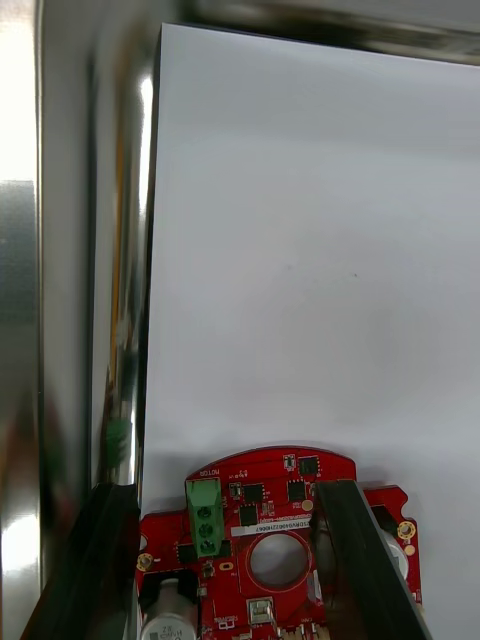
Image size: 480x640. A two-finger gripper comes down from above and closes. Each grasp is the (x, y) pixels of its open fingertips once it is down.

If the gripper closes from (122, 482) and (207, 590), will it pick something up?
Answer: No

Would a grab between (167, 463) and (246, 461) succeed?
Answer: No

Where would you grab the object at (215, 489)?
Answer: [[157, 522], [258, 495]]

